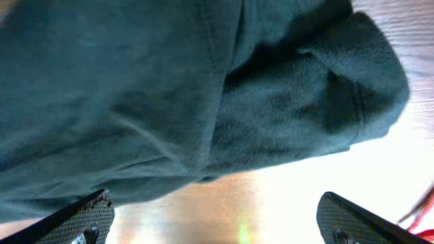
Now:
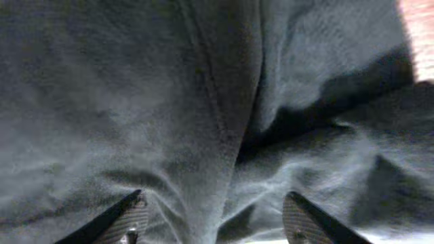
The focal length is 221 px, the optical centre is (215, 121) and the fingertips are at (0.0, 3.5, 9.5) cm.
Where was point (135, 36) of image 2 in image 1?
out of view
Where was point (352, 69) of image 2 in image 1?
[307, 11]
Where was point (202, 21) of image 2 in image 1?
out of view
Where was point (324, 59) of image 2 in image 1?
[288, 3]
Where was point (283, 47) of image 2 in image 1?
out of view
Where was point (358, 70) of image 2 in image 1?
[311, 12]
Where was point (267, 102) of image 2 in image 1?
[246, 36]
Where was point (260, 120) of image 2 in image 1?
[241, 52]
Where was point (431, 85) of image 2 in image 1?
[365, 16]
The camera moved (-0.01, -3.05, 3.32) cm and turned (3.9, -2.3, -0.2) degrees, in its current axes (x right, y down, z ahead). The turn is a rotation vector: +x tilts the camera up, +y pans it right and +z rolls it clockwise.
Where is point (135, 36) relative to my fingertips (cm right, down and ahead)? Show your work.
In image 1: out of view, so can't triangulate
Depth ≈ 8.5 cm
Right of the camera = (x - centre x) · depth / focal length = (135 - 215) · 8.5 / 221 = -3.1 cm
Down from the camera = (y - centre y) · depth / focal length = (36 - 121) · 8.5 / 221 = -3.3 cm
From the fingertips = (right, down, depth) - fingertips = (-3.1, -3.3, 8.5) - (0.0, 3.5, 9.5) = (-3.1, -6.8, -1.0) cm
Between the fingers? no
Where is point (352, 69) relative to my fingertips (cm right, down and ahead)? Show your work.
In image 1: (307, 11)
Lens distortion: small
Without the rotation = (307, 11) rotated by (-3.9, 2.3, 0.2) degrees = (315, 28)
Parallax in y = 28 - 69 = -41 px
Pixels from centre = 28 - 121 = -93 px
Depth = (focal length · move down - pixels from centre · move ahead) / parallax = (221 · (-3.05) - (-93) · 3.32) / (-41) = (-674.05 - (-308.76)) / (-41) = -365.29 / (-41) = 8.9 cm
Right of the camera = (x - centre x) · depth / focal length = (352 - 215) · 8.9 / 221 = 5.5 cm
Down from the camera = (y - centre y) · depth / focal length = (69 - 121) · 8.9 / 221 = -2.1 cm
From the fingertips = (right, down, depth) - fingertips = (5.5, -2.1, 8.9) - (0.0, 3.5, 9.5) = (5.5, -5.6, -0.6) cm
Between the fingers? no
